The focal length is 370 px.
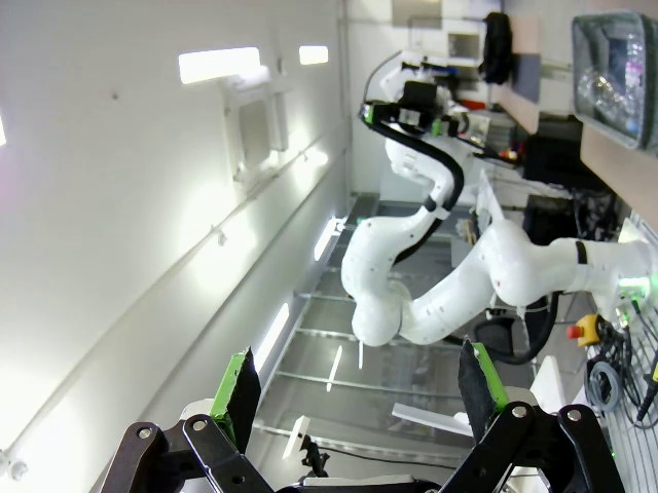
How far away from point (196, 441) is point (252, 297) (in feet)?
9.70

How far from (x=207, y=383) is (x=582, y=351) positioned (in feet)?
8.62

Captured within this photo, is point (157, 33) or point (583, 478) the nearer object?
point (583, 478)

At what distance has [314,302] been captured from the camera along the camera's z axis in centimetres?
439.7

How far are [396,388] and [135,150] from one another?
3.03 m

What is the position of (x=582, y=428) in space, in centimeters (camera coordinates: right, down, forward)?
(6.9, 4.7, 7.6)

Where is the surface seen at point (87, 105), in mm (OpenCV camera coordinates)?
(-986, -616, 1255)

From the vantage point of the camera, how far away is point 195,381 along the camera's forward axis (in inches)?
88.69

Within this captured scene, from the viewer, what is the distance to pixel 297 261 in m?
3.90

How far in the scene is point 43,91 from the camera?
3.356 feet

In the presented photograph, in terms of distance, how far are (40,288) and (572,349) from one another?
10.466 feet

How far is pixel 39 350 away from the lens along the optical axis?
3.702ft

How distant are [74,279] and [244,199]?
153.3 cm

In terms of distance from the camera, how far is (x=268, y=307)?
3.28 m

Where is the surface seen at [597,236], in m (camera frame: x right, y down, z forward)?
(1.833, -0.117, 2.082)

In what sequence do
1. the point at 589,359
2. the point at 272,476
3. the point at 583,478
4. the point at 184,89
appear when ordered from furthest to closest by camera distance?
the point at 272,476 → the point at 184,89 → the point at 589,359 → the point at 583,478

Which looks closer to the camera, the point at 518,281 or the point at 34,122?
the point at 518,281

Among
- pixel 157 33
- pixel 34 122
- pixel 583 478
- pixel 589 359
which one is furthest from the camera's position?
pixel 157 33

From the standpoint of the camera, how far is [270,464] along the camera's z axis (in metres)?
2.67

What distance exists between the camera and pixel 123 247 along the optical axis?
1595mm

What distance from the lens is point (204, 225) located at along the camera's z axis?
224.4cm

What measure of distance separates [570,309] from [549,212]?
77.4 centimetres
